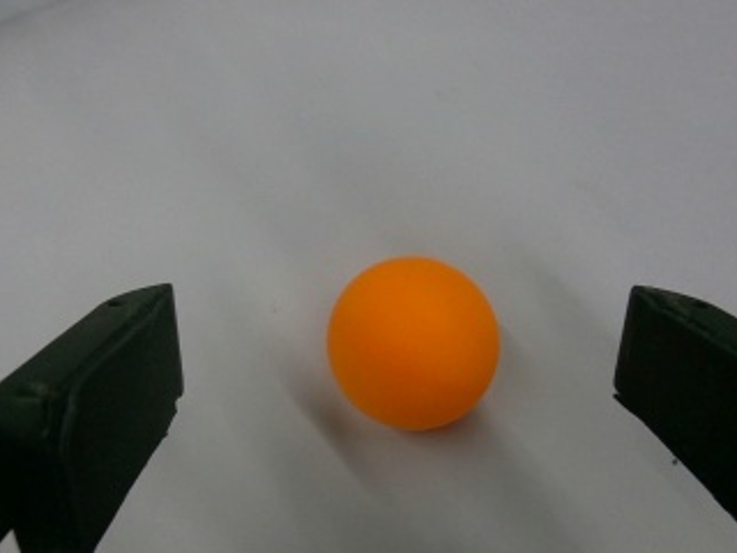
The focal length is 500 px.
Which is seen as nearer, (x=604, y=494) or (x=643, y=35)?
(x=604, y=494)

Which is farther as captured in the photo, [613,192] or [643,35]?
[643,35]

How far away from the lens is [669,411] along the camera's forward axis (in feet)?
0.27

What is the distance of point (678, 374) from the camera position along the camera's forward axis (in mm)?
80

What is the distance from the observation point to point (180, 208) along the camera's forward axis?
0.488 feet

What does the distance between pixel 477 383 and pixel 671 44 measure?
6.81 inches

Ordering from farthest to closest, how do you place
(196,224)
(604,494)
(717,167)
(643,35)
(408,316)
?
(643,35) > (717,167) > (196,224) > (604,494) > (408,316)

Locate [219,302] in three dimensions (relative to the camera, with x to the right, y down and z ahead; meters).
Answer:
(-0.041, 0.007, 0.138)

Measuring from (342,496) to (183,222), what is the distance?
89 mm

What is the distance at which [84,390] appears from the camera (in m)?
0.06

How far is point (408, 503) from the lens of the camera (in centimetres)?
12.1

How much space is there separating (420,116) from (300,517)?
128 mm

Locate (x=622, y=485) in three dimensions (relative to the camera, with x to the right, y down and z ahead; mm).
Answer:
(64, 53, 127)

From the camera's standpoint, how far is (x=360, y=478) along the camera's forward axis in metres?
0.12

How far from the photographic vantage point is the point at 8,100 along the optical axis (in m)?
0.16

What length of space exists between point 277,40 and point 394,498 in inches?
6.16

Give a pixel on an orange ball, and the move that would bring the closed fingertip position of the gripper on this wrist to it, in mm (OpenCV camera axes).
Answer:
(415,342), offset (4, 7, -10)

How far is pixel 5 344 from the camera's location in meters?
0.13
